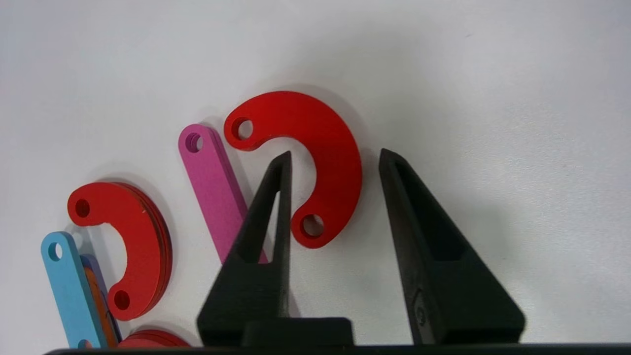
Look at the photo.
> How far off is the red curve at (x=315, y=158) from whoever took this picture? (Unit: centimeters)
12.4
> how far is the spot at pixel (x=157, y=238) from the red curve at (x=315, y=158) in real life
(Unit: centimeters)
8.2
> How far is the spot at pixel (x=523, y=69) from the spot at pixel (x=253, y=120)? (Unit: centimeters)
9.9
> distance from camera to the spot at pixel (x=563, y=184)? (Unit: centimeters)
10.3
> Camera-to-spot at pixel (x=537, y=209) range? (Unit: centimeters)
10.6
